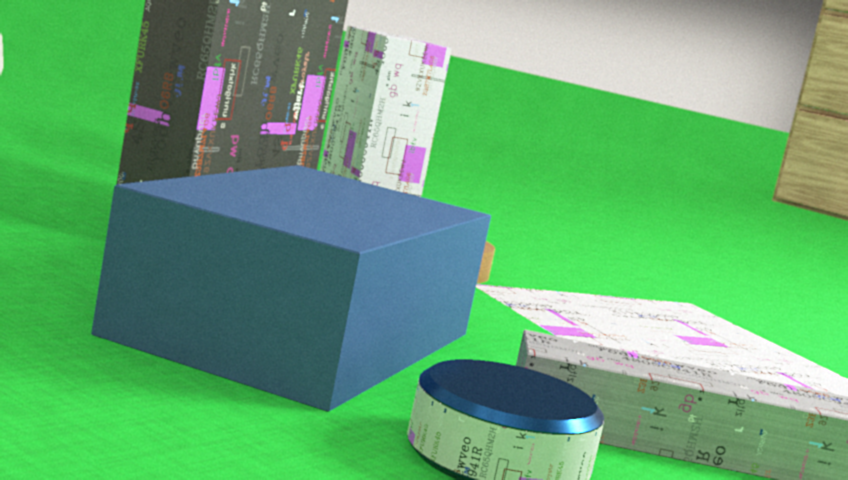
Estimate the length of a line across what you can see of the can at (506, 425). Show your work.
Physical size ≈ 8.2 cm
Endpoints: (413, 407), (597, 444)
Size in the image = √((597 − 413)² + (444 − 407)²) = 188 px
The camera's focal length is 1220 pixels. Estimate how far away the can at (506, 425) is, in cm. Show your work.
Depth = focal length × physical size ÷ size in the image = 1220 × 8.2 ÷ 188 = 53.2 cm
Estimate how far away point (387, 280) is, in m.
0.600
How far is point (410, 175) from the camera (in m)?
1.005
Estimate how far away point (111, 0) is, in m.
4.516
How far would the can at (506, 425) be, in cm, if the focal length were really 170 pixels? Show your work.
Depth = focal length × physical size ÷ size in the image = 170 × 8.2 ÷ 188 = 7.4 cm
